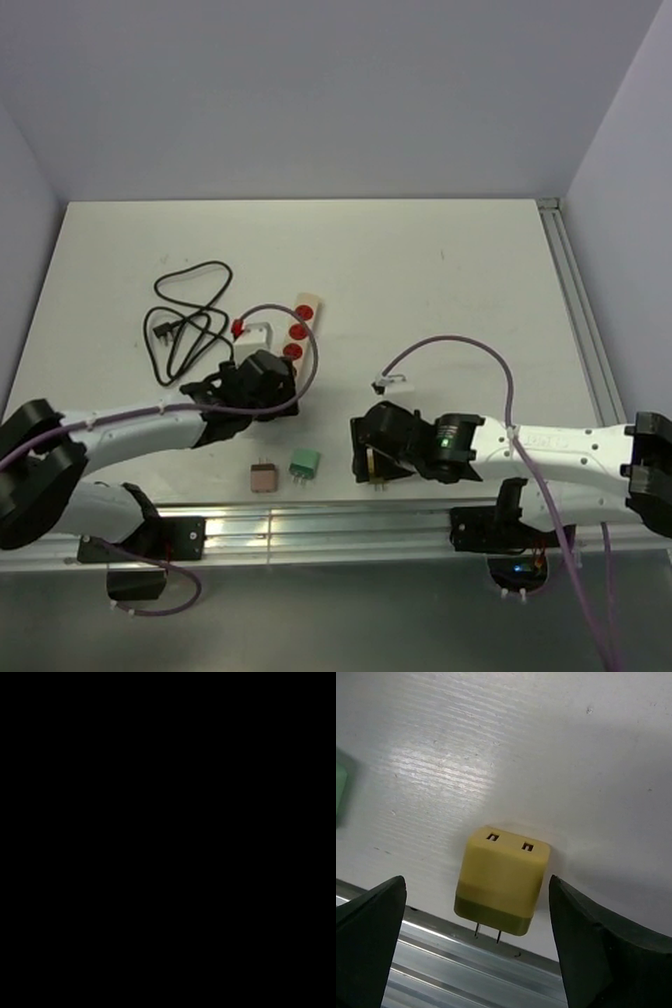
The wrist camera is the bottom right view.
Let's figure out how wide the yellow plug at (504, 870) is.
4.0 cm
